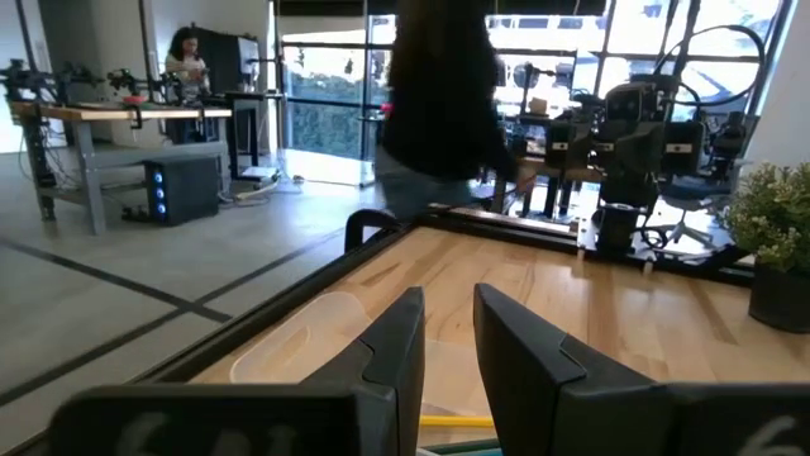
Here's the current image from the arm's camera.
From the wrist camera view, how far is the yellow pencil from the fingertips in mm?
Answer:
Approximately 256 mm.
